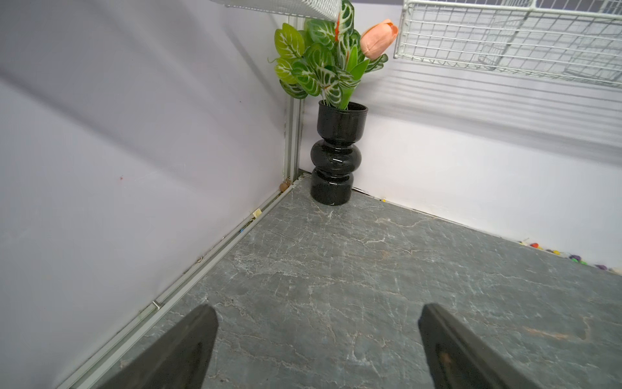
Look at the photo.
Operator: Is the vase at (335, 154) on the gripper's right or left side?
Robot: Right.
Operator: Teleop check — nudging the hand 10 inches forward, would it still be short of the vase at (335, 154)? Return a boolean.
Robot: True
